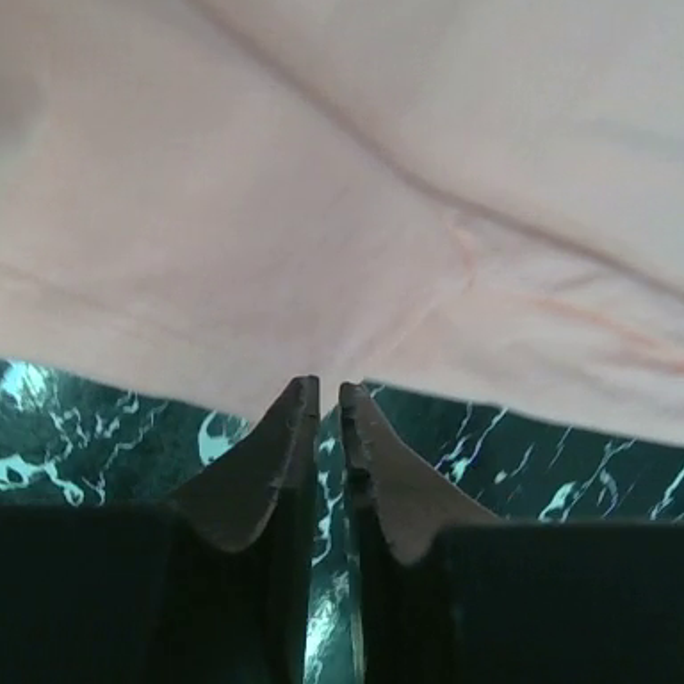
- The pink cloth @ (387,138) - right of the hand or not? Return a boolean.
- true
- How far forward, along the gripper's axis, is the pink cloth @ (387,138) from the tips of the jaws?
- 0.123m
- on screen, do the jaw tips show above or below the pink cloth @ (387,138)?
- below
